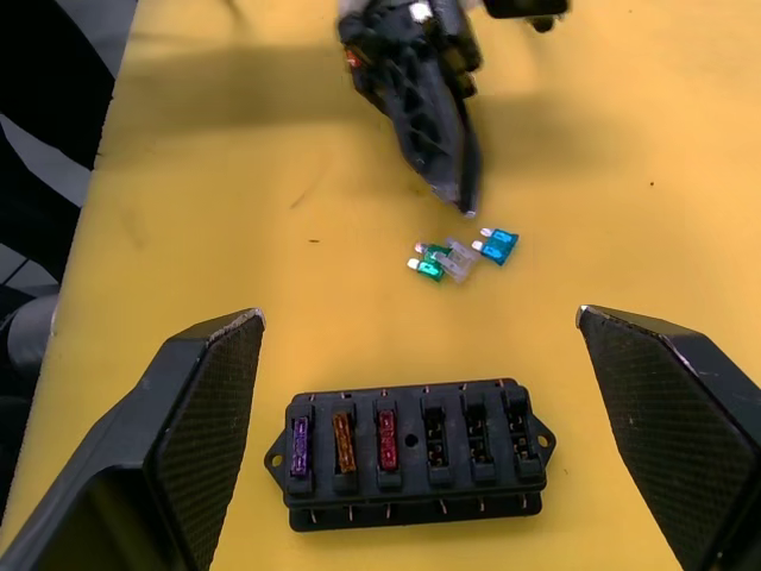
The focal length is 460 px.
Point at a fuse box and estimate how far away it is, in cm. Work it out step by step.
Location: (410, 452)
Opposite edges: (265, 464), (555, 443)
Size in pixels = sqrt((555 - 265)**2 + (464 - 443)**2) = 291 px
Real size ~ 11.2 cm
Depth = focal length * real size / size in pixels = 460 * 11.2 / 291 = 17.7 cm
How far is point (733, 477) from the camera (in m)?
0.06
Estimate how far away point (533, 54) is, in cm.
30.0
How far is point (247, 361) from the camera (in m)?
0.09
